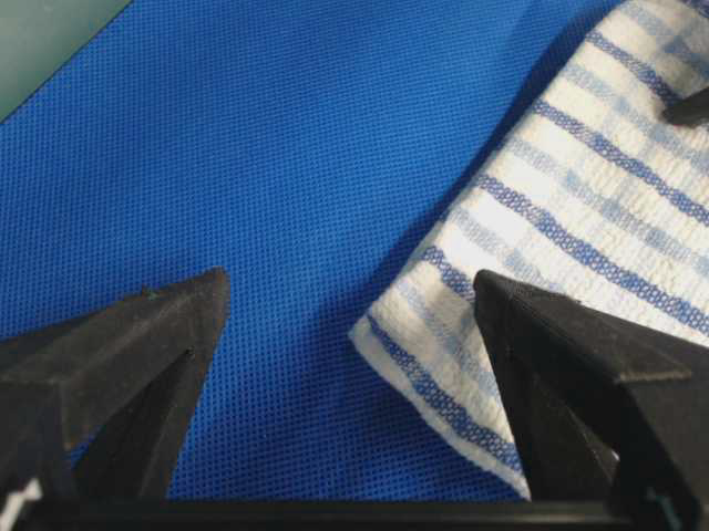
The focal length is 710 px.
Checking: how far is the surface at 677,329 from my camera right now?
172 mm
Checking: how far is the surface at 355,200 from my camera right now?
188 mm
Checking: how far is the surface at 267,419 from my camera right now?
169 mm
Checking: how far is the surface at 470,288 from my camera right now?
172 mm
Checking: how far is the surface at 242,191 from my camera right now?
190 mm
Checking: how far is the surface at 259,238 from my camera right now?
185 mm
